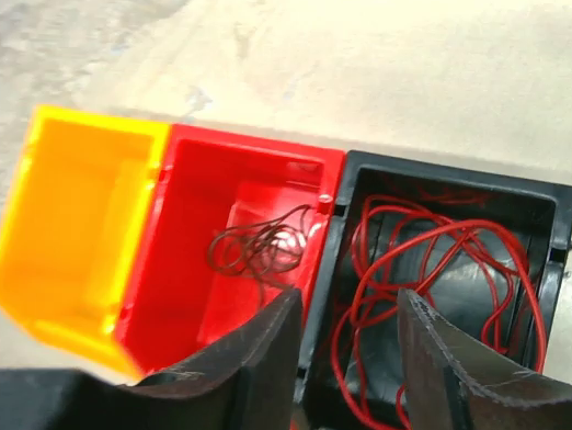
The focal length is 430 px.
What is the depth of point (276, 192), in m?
0.33
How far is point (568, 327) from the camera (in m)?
0.27
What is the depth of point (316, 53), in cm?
34.2
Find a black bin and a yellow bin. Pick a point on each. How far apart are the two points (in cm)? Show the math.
Black bin: pixel (538, 210), depth ~ 22.5 cm
Yellow bin: pixel (69, 234), depth ~ 34.2 cm
Gap across the image ~ 32.4 cm
Depth gap = 34.2 - 22.5 = 11.7 cm
Total distance = sqrt(gap across the image**2 + depth gap**2) = sqrt(32.4**2 + 11.7**2) = 34.4 cm
